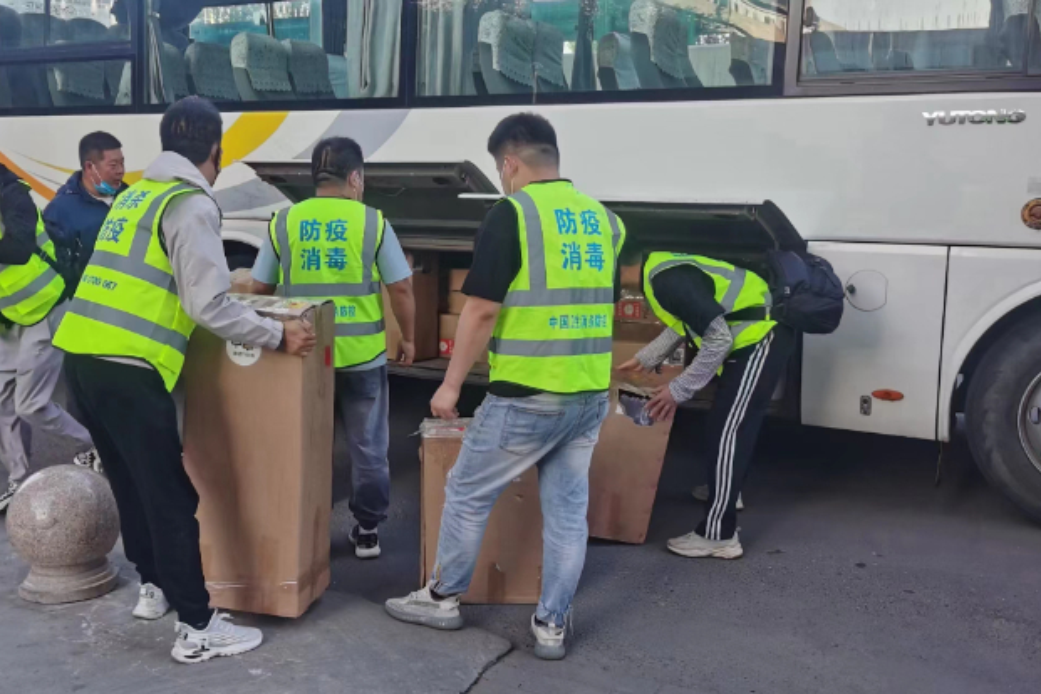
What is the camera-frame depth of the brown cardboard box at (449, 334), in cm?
671.9
